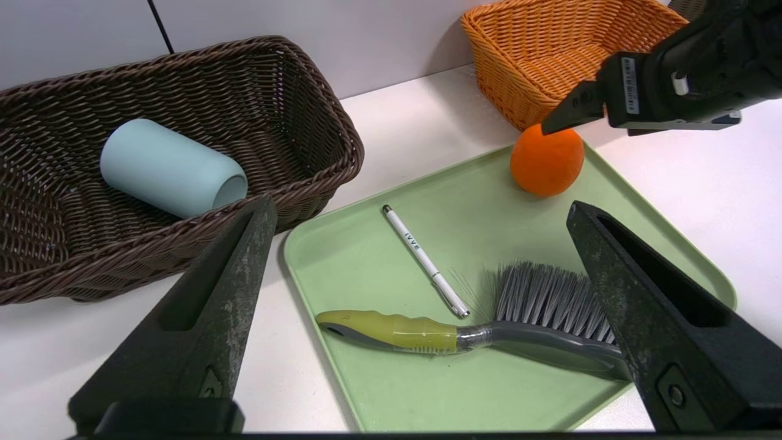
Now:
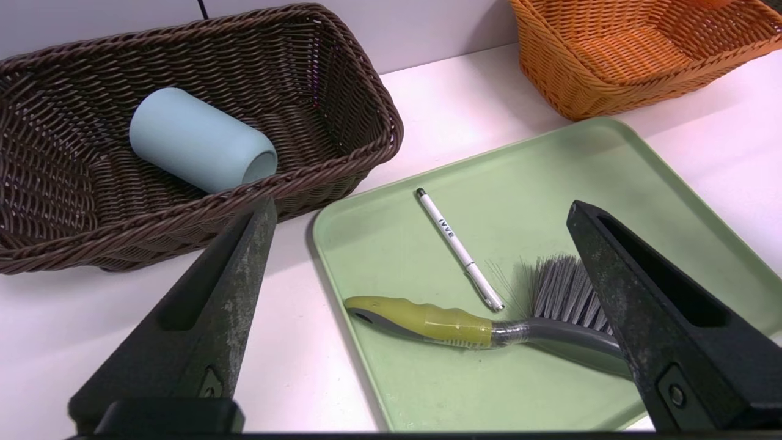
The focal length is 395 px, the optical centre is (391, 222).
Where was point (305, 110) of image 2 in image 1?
[273, 136]
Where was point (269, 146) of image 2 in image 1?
[238, 171]
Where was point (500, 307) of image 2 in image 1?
[465, 313]
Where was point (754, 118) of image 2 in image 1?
hidden
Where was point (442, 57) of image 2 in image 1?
[404, 79]
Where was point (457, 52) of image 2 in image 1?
[418, 74]
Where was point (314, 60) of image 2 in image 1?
[279, 88]
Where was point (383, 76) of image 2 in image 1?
[347, 100]
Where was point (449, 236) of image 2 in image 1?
[415, 248]
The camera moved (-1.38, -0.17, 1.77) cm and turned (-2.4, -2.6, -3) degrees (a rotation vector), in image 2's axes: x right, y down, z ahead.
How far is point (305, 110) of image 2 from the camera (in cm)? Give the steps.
Match in image 1: (273, 136)
Lens distortion: small
Corrected for the turn = (273, 136) rotated by (2.4, 2.6, 3) degrees = (296, 114)
Parallax in x = 296 - 305 = -9 px, too small to triangulate
Depth by eye ≈ 42.9 cm
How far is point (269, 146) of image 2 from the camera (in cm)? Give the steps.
Match in image 1: (238, 171)
Lens distortion: small
Corrected for the turn = (238, 171) rotated by (2.4, 2.6, 3) degrees = (261, 148)
Parallax in x = 261 - 269 = -8 px, too small to triangulate
Depth by eye ≈ 33.3 cm
